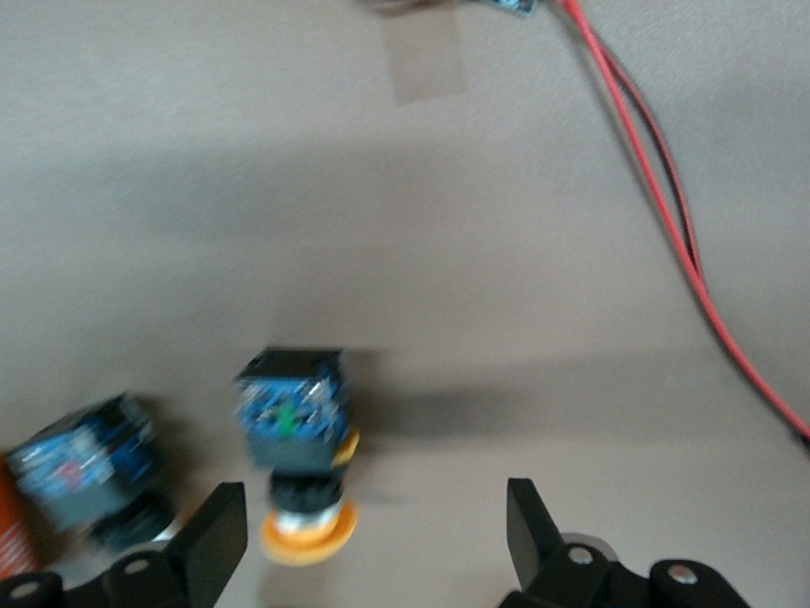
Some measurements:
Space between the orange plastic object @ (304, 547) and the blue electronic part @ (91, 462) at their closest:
52 mm
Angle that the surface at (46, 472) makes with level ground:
7°
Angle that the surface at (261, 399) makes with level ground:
5°
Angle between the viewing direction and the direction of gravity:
21°
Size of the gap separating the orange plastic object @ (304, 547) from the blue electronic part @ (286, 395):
37 mm
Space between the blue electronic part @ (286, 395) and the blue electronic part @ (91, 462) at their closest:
60 mm
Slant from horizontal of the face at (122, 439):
78°
